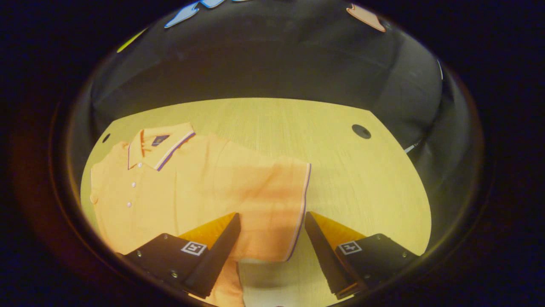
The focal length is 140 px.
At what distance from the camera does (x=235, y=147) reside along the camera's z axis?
20.4 cm

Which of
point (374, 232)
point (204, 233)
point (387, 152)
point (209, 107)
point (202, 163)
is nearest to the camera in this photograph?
point (204, 233)

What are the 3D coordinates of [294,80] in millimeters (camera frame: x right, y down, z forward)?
(53, -222, 296)

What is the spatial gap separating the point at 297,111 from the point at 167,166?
29.4 cm

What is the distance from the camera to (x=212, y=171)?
17.1 centimetres

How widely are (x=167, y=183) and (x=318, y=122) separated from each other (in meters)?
0.30

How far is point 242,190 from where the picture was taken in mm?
156

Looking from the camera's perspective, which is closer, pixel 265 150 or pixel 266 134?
pixel 265 150

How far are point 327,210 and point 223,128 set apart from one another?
9.01 inches

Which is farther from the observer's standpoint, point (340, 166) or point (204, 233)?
point (340, 166)

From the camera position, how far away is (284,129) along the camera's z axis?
0.805 feet

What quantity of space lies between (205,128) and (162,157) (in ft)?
0.34

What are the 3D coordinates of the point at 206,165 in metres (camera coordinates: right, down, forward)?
(-0.095, 0.014, 0.176)

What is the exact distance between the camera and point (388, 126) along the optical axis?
1.075 ft

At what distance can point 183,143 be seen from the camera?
0.657 ft

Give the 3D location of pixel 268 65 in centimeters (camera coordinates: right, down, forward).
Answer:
(-1.2, -24.5, 25.6)

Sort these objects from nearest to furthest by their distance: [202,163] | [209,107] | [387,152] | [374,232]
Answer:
1. [374,232]
2. [202,163]
3. [387,152]
4. [209,107]

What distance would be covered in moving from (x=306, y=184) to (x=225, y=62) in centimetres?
34.0

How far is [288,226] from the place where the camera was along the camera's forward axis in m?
0.13

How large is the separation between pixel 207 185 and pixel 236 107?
0.749 ft

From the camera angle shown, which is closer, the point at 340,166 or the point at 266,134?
the point at 340,166

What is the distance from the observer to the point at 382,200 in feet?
0.47

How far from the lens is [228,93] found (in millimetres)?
321
